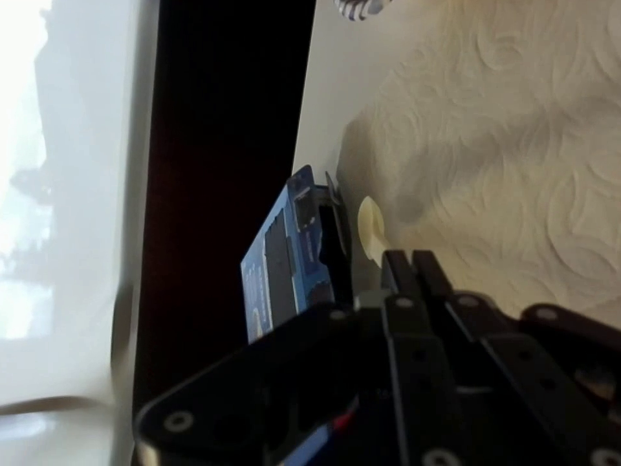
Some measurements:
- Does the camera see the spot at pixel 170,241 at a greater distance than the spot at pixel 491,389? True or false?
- true
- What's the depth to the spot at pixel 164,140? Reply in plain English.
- Seen from the camera, the spot at pixel 164,140 lies at a depth of 96.4 cm.
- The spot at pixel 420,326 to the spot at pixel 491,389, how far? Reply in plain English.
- A string stretched from the spot at pixel 420,326 to the spot at pixel 491,389 would measure 2.3 cm.
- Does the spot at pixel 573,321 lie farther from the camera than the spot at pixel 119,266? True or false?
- false
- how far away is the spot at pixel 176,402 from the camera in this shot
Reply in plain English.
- The distance from the camera to the spot at pixel 176,402 is 9.0 cm.
